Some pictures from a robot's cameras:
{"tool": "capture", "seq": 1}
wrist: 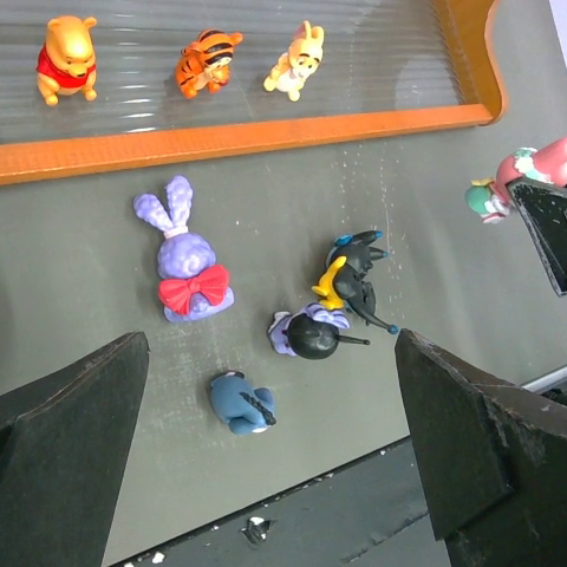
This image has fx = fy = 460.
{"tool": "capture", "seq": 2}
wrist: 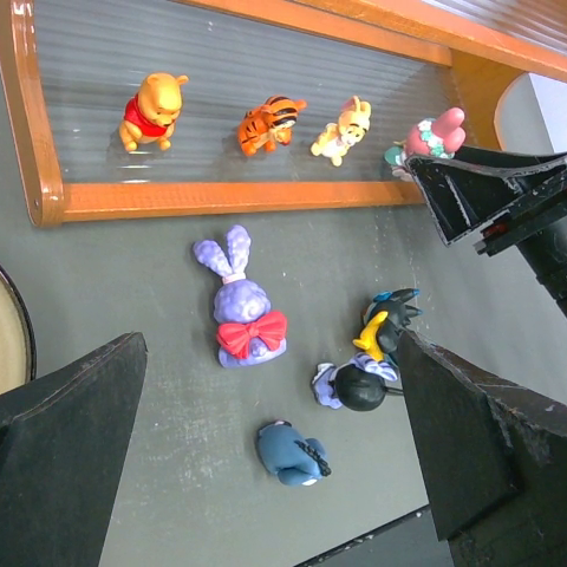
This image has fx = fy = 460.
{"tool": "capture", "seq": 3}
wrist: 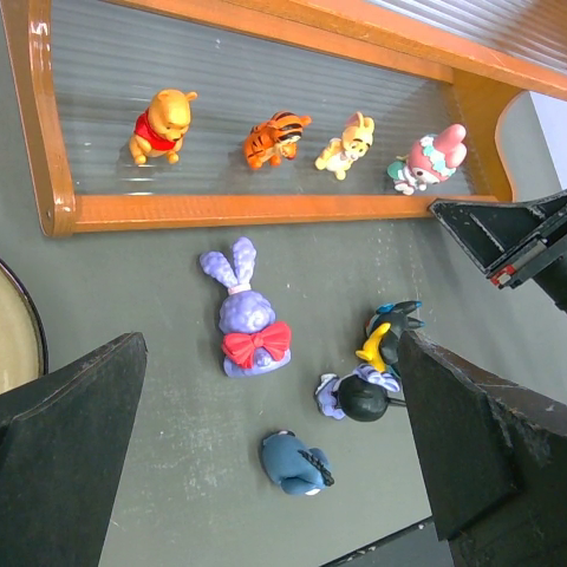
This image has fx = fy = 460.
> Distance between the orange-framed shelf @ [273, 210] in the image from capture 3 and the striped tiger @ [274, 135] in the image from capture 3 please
The segment joining the orange-framed shelf @ [273, 210] in the image from capture 3 and the striped tiger @ [274, 135] in the image from capture 3 has a length of 5.2 cm.
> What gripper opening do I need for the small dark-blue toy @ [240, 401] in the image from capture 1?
The real width of the small dark-blue toy @ [240, 401] in the image from capture 1 is roughly 4.1 cm.
